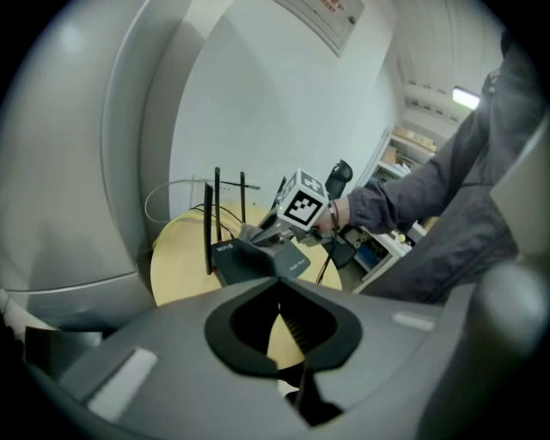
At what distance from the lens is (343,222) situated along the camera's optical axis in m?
0.252

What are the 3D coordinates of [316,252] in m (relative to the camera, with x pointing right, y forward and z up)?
(0.161, 0.500, -0.135)

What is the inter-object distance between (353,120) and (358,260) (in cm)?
191.2

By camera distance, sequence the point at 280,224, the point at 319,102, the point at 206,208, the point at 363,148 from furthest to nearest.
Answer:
the point at 363,148
the point at 319,102
the point at 280,224
the point at 206,208

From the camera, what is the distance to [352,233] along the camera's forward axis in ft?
5.944

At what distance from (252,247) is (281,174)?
44.5 centimetres

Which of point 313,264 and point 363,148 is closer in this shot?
point 313,264

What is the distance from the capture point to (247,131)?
44.4cm

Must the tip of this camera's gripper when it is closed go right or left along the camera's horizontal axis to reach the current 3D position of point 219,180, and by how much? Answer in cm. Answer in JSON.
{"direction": "left", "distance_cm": 11.3}

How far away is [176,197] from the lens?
45.1cm

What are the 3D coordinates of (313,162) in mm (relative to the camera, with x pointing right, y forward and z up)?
(216, 716, 331)

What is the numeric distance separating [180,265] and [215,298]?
0.883 ft

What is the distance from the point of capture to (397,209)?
0.209 m

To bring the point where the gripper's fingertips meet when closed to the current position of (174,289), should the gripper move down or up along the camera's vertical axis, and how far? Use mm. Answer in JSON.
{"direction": "down", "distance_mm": 91}

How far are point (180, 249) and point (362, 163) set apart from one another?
1559 millimetres

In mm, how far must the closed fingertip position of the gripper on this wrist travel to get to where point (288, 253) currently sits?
269

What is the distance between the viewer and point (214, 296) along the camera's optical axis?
0.233 ft

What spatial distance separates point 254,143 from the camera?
488 mm

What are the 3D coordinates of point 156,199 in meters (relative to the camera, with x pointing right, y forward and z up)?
(-0.518, 0.440, 0.083)

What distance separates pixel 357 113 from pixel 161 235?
119.4 cm

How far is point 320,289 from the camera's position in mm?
84

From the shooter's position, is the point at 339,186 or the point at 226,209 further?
the point at 339,186

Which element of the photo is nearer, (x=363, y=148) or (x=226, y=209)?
(x=226, y=209)

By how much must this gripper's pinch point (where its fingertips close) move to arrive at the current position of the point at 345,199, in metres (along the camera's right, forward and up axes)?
(0.132, 0.136, 0.092)

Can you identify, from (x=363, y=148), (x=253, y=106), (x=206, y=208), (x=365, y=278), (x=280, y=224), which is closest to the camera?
(x=206, y=208)

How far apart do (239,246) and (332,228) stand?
0.228 metres

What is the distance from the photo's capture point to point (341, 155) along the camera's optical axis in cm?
80.7
